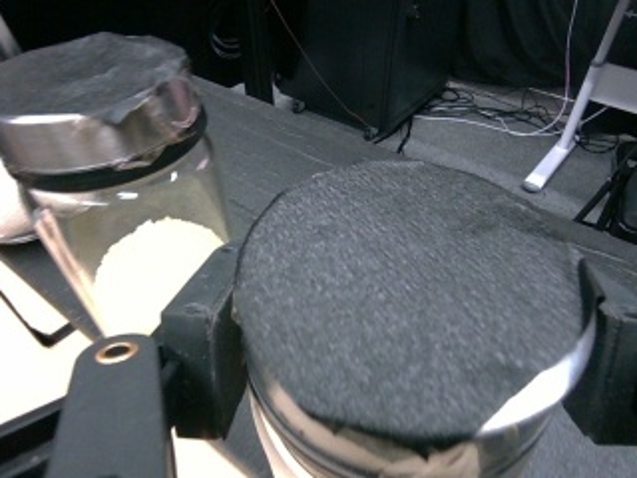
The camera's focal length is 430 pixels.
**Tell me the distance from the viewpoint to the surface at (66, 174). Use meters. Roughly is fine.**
It's about 0.11 m away.

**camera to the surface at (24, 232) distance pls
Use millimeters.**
Close to 218 mm.

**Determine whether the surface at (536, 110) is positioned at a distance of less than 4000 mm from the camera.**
yes

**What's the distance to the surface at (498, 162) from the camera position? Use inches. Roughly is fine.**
The surface at (498, 162) sits about 70 in away.

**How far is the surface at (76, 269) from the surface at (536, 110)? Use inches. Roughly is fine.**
Straight line: 90 in.

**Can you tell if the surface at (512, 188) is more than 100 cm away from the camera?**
yes

